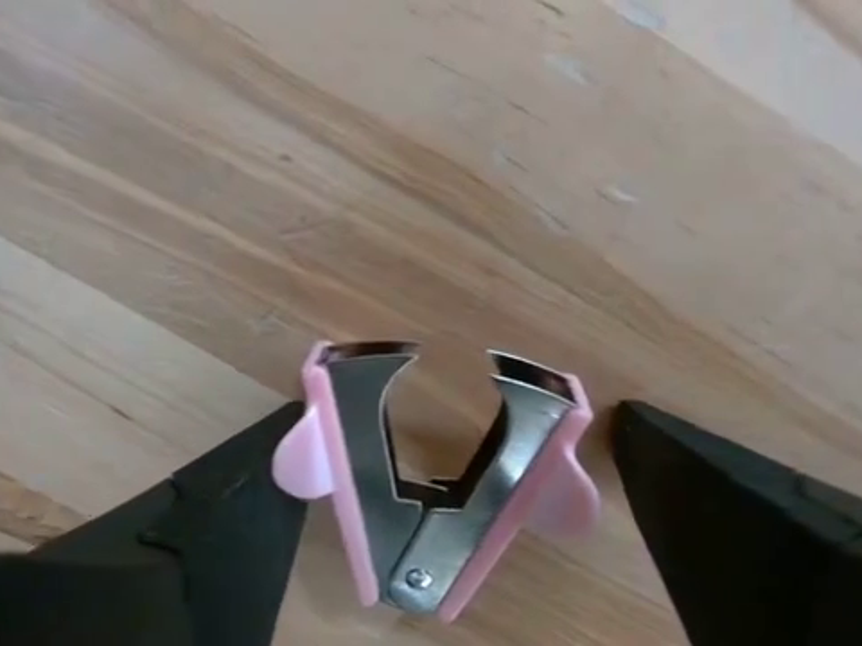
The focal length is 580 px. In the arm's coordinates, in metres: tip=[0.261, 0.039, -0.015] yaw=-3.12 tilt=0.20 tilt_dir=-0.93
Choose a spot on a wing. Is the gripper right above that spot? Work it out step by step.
Wing: at (297, 456)
Going straight down, the gripper lands at: (473, 421)
Gap right in the picture ≈ -0.027 m
Gap up in the picture ≈ 0.002 m
Picture right, in the arm's axes = (cos(yaw), sin(yaw)) = (cos(-3.12), sin(-3.12)) = (-1.000, -0.022)
Picture up, in the arm's axes = (-sin(yaw), cos(yaw)) = (0.022, -1.000)
Move = gap right · picture right + gap up · picture up = -0.027 · (-1.000, -0.022) + 0.002 · (0.022, -1.000) = (0.027, -0.001) m
Goal = tip + move = (0.261, 0.039) + (0.027, -0.001) = (0.288, 0.038) m
Length of the move = √(0.027² + (-0.001)²) = 0.027 m
Lined up (within 0.02 m)? 0.027 ≥ 0.02, so no
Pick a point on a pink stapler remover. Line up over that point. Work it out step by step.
Pink stapler remover: at (442, 492)
Going straight down, the gripper lands at: (473, 421)
Gap right in the picture ≈ -0.005 m
Gap up in the picture ≈ -0.007 m
Picture right, in the arm's axes = (cos(yaw), sin(yaw)) = (cos(-3.12), sin(-3.12)) = (-1.000, -0.022)
Picture up, in the arm's axes = (-sin(yaw), cos(yaw)) = (0.022, -1.000)
Move = gap right · picture right + gap up · picture up = -0.005 · (-1.000, -0.022) + (-0.007) · (0.022, -1.000) = (0.005, 0.007) m
Goal = tip + move = (0.261, 0.039) + (0.005, 0.007) = (0.266, 0.046) m
Length of the move = √(0.005² + 0.007²) = 0.009 m
Already lined up (within 0.02 m)? 0.009 < 0.02, so yes
